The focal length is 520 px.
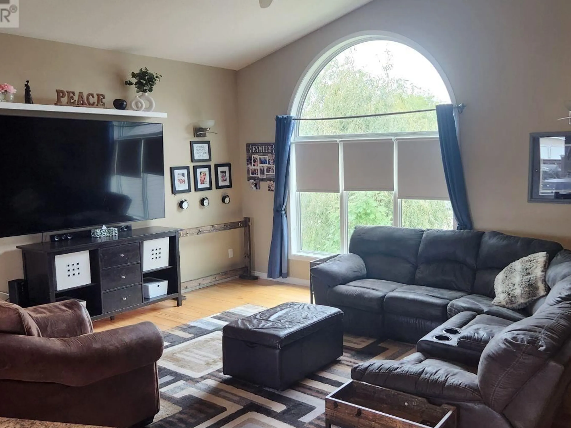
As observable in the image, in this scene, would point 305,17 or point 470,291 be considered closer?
point 470,291

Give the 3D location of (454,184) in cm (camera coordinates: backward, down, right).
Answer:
(-516, -30, 171)

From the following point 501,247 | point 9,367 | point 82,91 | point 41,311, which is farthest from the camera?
point 82,91

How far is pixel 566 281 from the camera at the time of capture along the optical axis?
10.1ft

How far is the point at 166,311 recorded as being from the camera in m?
5.73

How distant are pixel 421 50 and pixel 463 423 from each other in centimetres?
414

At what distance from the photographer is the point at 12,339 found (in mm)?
2714

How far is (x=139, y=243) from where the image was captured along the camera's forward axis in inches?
214

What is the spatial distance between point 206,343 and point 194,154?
272 centimetres

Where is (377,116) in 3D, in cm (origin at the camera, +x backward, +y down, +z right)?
(-582, -110, 104)

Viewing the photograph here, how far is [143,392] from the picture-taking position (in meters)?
3.22

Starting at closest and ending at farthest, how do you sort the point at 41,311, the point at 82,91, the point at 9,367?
the point at 9,367 → the point at 41,311 → the point at 82,91

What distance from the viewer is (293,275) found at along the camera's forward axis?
22.3 feet

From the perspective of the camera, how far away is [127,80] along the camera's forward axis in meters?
5.86

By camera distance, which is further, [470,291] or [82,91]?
[82,91]

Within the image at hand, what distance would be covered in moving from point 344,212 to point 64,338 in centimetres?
375

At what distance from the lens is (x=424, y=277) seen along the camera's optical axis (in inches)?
193

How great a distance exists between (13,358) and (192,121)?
14.2ft

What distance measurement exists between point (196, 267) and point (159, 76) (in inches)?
92.2

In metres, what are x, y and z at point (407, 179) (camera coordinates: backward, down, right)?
(-5.63, -0.38, 1.34)

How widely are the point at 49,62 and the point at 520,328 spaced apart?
15.8 ft

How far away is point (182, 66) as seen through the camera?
21.1ft

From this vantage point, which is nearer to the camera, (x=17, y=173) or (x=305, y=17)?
(x=17, y=173)
